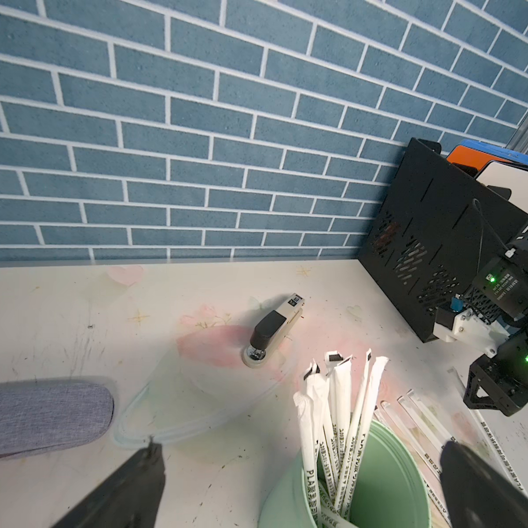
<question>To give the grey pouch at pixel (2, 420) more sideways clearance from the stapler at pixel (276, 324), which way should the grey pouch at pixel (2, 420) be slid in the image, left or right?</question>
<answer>Left.</answer>
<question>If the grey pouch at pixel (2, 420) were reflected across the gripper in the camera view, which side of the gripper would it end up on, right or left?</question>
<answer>Right.</answer>
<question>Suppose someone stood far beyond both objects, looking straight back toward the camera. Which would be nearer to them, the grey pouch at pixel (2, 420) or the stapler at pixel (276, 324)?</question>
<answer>The stapler.</answer>
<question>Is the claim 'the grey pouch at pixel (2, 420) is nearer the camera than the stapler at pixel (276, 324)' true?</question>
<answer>Yes.</answer>
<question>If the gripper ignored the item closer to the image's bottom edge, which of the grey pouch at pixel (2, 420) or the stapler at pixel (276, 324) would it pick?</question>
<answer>The stapler.</answer>
